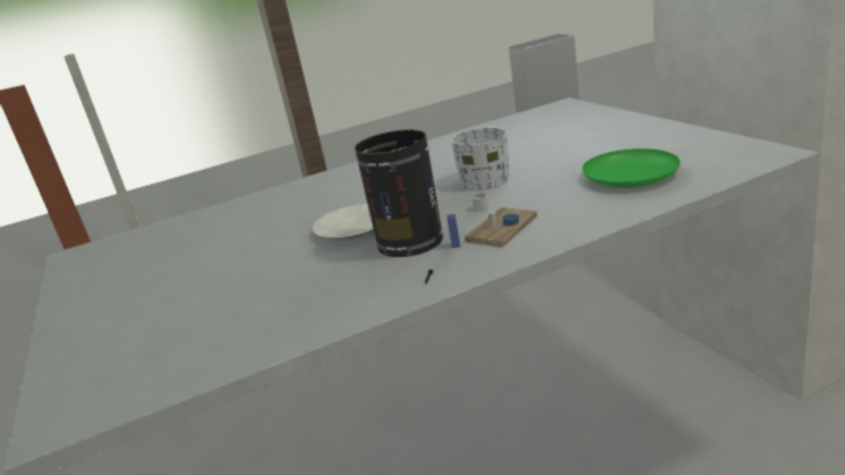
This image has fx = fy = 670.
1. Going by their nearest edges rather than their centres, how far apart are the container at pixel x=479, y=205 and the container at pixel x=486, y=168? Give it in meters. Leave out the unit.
0.08
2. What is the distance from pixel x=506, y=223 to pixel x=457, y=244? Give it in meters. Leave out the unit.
0.10
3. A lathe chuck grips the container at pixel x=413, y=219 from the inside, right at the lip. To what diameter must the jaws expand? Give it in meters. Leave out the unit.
0.12
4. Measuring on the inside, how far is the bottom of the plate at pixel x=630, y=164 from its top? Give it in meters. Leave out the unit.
0.02
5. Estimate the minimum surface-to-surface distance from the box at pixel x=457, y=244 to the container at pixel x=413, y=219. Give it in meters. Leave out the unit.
0.02
